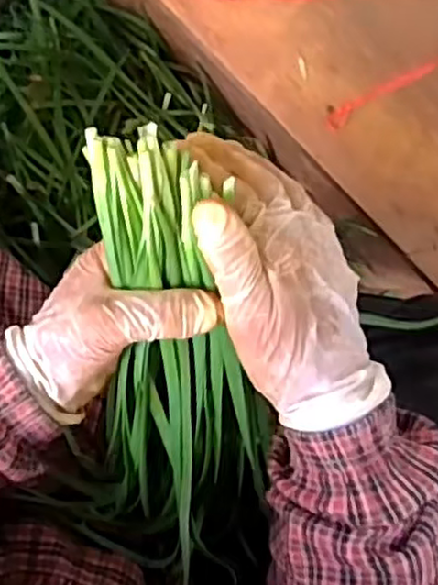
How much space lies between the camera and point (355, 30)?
0.642m

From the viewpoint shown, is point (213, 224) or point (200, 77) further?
point (200, 77)

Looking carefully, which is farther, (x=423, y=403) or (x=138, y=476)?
(x=423, y=403)

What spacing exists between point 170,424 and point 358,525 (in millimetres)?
119

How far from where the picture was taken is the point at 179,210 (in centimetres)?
34.5

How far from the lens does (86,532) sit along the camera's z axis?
0.441m

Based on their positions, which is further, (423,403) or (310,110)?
(310,110)

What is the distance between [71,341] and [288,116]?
0.366 m

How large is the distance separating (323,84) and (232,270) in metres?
0.362

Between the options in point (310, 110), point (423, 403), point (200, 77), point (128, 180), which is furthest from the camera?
point (200, 77)

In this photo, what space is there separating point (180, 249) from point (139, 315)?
0.040m

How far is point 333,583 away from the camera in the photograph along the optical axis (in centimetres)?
37.1

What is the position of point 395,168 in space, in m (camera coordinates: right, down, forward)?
(0.164, -0.115, 0.661)

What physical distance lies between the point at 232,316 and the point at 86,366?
81 millimetres

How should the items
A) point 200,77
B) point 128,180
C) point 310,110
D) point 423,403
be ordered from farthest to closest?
point 200,77 > point 310,110 > point 423,403 > point 128,180

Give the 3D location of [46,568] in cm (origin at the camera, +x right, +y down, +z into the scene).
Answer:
(-10.7, 17.1, 41.2)

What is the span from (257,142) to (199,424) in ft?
1.332

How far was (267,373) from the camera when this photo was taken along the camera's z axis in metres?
0.351

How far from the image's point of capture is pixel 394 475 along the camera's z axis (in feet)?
1.175

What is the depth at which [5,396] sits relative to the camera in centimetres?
35.1

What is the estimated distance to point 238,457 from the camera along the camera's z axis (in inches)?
17.57

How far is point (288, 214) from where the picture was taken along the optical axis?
0.370 meters

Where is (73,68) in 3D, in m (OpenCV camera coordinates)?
(-0.147, -0.224, 0.693)
